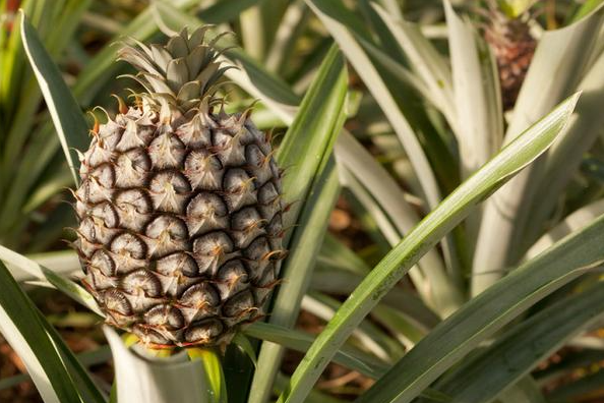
distance from camera to the green leaf at [313, 130]?
The camera is 97.4 cm from the green leaf at [313, 130].
Before I go further, how long is the pineapple crown at [177, 69]?
I make the pineapple crown at [177, 69] about 6.7 cm.
How broad is the unripe pineapple at [179, 205]?
Looks like 11.8 cm.
The unripe pineapple at [179, 205] length?
Approximately 18.1 cm.
Say which is more distant from the camera: the pineapple leaf at [57, 100] or the unripe pineapple at [179, 205].
I think the pineapple leaf.
How far from the pineapple eye at [177, 265] is the pineapple leaf at [57, 100]?
That's roughly 18.2 cm.
